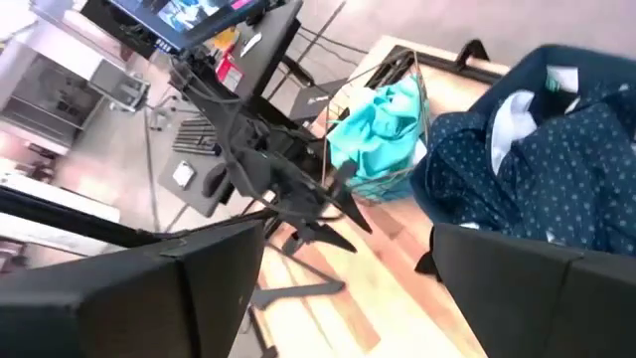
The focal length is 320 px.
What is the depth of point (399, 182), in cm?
61.4
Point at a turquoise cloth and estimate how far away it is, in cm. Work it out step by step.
Pixel: (374, 138)
Edges: (331, 149), (420, 118)
Size in pixels = sqrt((420 - 331)^2 + (149 - 118)^2) = 94 px
Physical size: about 18.4 cm
Depth = focal length * physical size / size in pixels = 320 * 18.4 / 94 = 62.6 cm
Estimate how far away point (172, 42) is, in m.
1.325
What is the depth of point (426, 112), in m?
0.591
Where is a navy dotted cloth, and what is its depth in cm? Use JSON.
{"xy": [557, 199], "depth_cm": 35.5}
